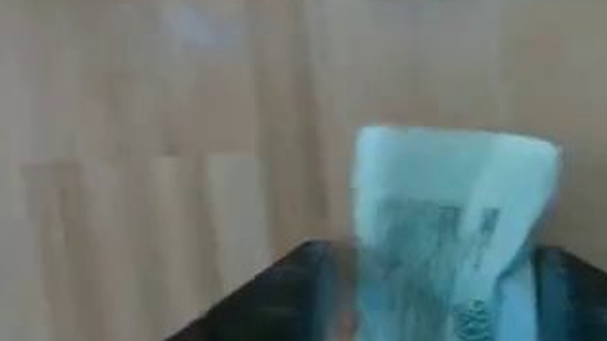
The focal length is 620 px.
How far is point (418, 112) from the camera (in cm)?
10.8
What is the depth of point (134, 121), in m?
0.10
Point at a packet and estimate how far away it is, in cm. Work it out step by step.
Location: (450, 186)
Endpoints: (358, 301), (535, 313)
Size in the image = sqrt((535 - 358)^2 + (313 - 301)^2) = 177 px
Physical size ≈ 2.9 cm
Depth = focal length * physical size / size in the image = 620 * 2.9 / 177 = 10.2 cm
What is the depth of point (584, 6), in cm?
10.9
